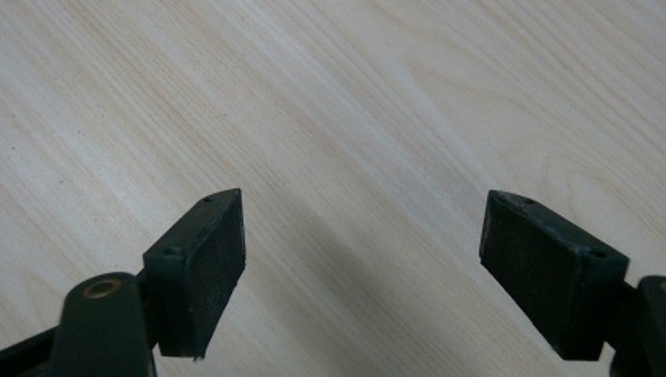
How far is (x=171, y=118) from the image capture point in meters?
0.146

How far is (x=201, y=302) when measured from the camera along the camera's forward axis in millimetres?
71

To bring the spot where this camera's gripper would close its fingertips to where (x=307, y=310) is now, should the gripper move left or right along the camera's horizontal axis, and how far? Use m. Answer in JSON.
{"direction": "left", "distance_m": 0.019}

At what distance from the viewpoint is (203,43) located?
15.3 centimetres

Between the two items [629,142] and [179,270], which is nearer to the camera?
[179,270]

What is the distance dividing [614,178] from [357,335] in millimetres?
140

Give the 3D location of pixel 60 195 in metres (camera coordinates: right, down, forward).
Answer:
(-0.109, 0.003, 0.136)

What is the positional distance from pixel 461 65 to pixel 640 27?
0.101 meters

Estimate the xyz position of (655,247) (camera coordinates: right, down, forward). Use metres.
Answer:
(0.147, 0.027, 0.154)

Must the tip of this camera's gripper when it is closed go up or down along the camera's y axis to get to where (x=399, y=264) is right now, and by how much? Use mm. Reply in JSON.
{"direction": "down", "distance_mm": 26}

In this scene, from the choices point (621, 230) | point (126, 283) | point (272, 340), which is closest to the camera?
point (126, 283)

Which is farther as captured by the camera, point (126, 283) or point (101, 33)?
point (101, 33)

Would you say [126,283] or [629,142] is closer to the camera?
[126,283]

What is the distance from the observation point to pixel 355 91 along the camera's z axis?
6.12 inches

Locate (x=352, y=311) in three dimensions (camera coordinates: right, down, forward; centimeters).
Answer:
(0.8, 5.0, 13.8)

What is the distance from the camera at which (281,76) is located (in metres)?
0.154

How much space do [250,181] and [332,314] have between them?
64mm

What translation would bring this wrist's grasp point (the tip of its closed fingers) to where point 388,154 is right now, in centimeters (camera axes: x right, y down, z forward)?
(1.6, -2.1, 3.9)

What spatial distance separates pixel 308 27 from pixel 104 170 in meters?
0.109

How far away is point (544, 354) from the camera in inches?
5.57

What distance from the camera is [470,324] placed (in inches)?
5.56

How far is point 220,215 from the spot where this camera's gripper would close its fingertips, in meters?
0.048

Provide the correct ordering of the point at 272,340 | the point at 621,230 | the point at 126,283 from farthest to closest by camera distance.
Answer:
the point at 621,230, the point at 272,340, the point at 126,283

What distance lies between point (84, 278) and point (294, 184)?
0.089 meters

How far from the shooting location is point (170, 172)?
0.465ft

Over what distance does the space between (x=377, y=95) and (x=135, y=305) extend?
128mm

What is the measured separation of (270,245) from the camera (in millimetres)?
140
